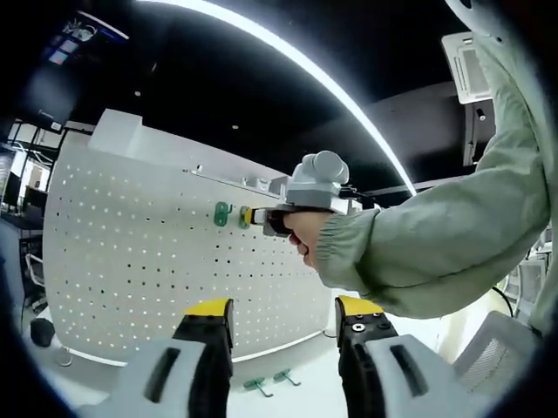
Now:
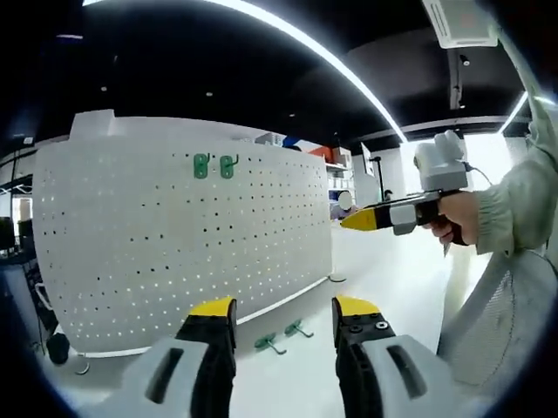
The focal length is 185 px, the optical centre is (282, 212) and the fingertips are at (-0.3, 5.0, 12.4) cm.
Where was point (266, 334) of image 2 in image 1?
[255, 378]
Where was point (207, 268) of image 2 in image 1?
[202, 296]
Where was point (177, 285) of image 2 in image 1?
[171, 307]
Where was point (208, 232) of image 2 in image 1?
[207, 262]
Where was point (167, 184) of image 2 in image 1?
[176, 206]
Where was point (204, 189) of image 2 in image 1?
[209, 219]
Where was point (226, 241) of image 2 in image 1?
[222, 274]
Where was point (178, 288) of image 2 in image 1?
[171, 311]
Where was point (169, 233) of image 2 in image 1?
[170, 255]
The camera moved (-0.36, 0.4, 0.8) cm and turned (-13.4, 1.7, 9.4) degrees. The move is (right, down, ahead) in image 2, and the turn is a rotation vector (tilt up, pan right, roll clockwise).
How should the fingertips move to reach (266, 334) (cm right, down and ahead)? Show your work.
Match in image 1: (255, 378)
Lens distortion: too large to triangulate
Depth ~ 28.7 cm
Right of the camera ~ -3.0 cm
Down from the camera ~ 22.5 cm
From the fingertips = (right, down, depth) - fingertips = (-3.0, 22.5, 28.7) - (-0.3, 5.0, 12.4) = (-2.7, 17.5, 16.3) cm
Between the fingers? no
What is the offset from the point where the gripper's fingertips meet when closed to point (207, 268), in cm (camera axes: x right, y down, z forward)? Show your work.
Match in image 1: (202, 296)
Lens distortion: too large to triangulate
Depth ~ 29.2 cm
Right of the camera ~ -12.9 cm
Down from the camera ~ 9.7 cm
From the fingertips = (right, down, depth) - fingertips = (-12.9, 9.7, 29.2) - (-0.3, 5.0, 12.4) = (-12.6, 4.7, 16.8) cm
Between the fingers? no
